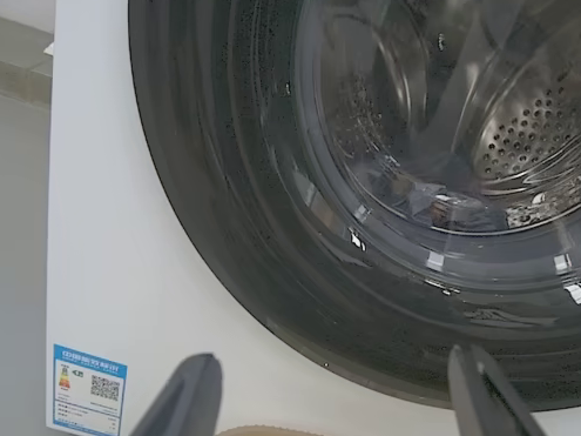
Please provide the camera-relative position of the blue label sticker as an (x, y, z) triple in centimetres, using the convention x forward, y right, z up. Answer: 50.5, -23.0, -10.0
